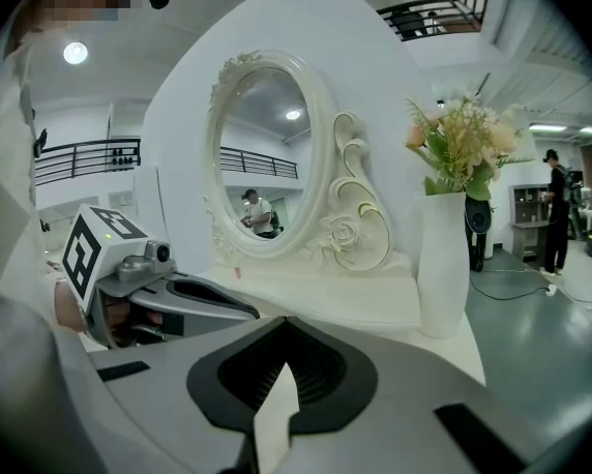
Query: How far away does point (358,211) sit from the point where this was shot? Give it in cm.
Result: About 28.0 centimetres.
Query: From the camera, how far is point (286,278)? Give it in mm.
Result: Depth: 391 millimetres.
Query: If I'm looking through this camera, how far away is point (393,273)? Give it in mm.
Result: 264 millimetres from the camera.
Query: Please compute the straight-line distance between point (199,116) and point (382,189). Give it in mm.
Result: About 813 millimetres.
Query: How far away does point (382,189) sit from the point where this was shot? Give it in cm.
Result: Estimated at 28.0 centimetres.
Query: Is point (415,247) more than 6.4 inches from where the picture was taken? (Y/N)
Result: Y
